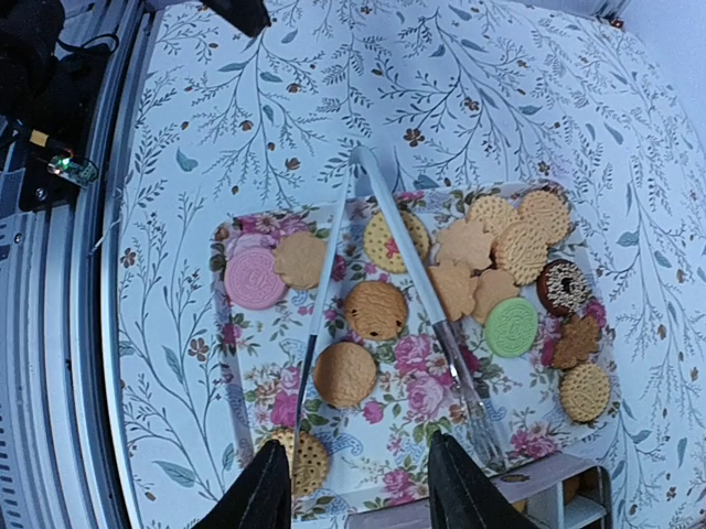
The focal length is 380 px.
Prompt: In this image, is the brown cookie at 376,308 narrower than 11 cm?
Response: yes

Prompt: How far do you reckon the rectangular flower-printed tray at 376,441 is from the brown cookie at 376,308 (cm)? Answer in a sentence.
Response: The straight-line distance between the rectangular flower-printed tray at 376,441 and the brown cookie at 376,308 is 9.2 cm.

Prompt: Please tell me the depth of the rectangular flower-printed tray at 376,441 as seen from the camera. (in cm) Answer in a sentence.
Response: The estimated depth of the rectangular flower-printed tray at 376,441 from the camera is 23.6 cm.

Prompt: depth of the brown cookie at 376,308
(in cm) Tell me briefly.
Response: The brown cookie at 376,308 sits 25.5 cm from the camera.

